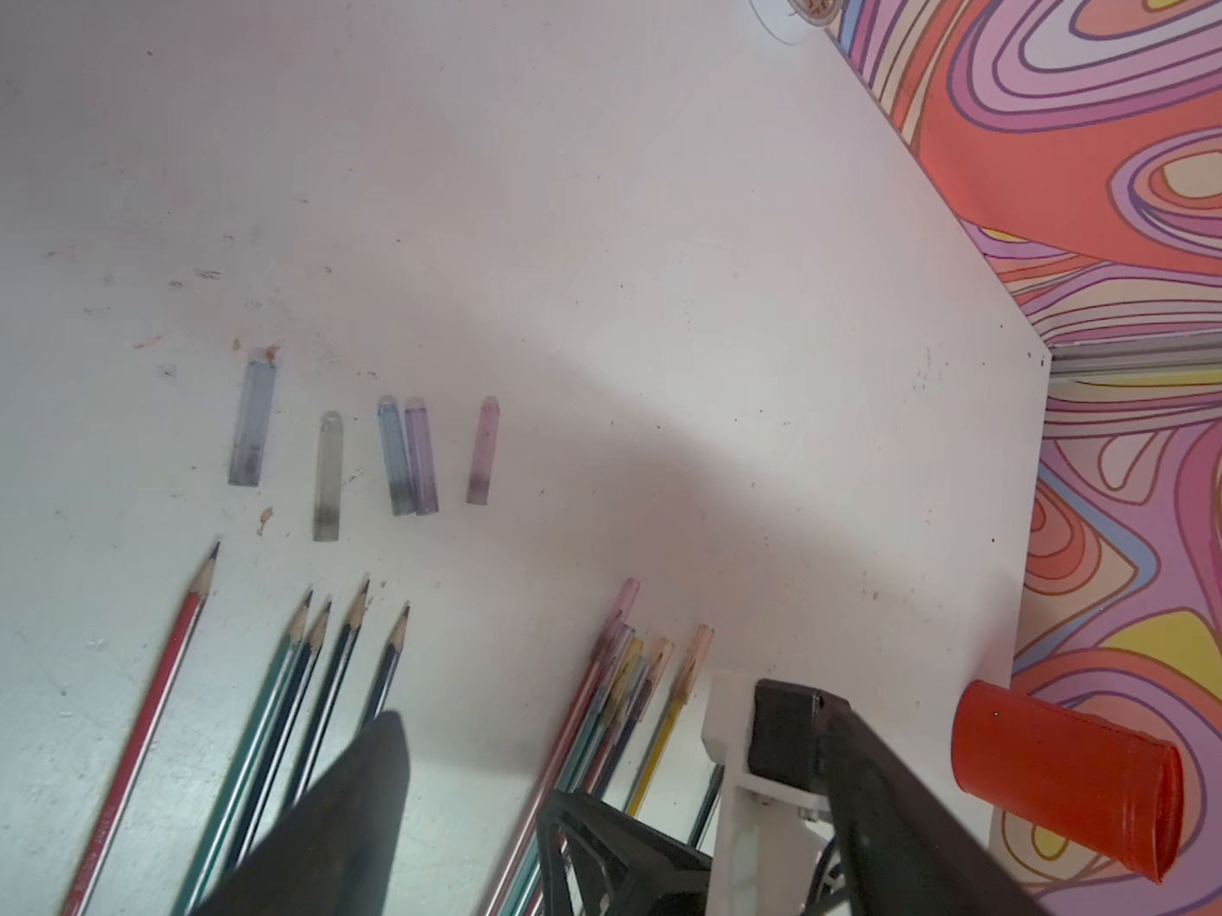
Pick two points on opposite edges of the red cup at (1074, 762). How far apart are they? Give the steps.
Physical span: about 10.3 cm
Edges: (1044, 827), (1097, 717)
Span in the image = sqrt((1097 - 1044)^2 + (827 - 717)^2) = 122 px
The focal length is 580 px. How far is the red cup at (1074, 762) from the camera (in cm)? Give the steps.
Distance = focal length * physical span / span in the image = 580 * 10.3 / 122 = 49.0 cm
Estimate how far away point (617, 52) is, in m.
0.351
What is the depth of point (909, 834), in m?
0.069
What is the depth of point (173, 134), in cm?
22.2
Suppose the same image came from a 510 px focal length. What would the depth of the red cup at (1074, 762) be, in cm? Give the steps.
Distance = focal length * physical span / span in the image = 510 * 10.3 / 122 = 43.1 cm
